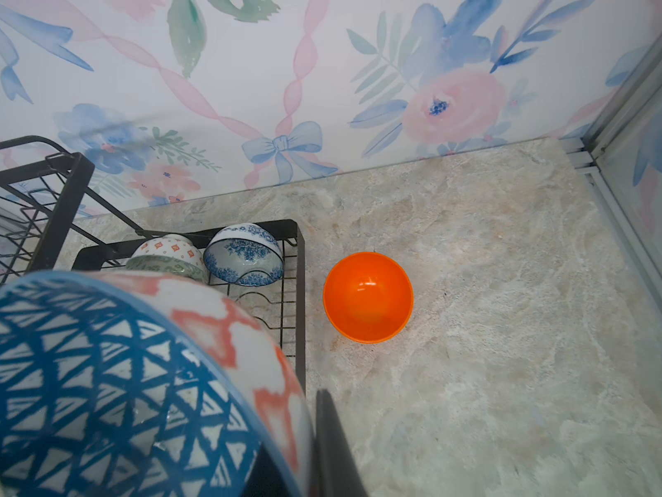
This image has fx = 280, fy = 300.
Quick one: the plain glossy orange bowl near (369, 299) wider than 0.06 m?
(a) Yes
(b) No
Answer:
a
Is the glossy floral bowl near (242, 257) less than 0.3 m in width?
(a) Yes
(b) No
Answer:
a
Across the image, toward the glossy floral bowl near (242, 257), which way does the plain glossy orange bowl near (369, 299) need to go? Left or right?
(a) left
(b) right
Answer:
a
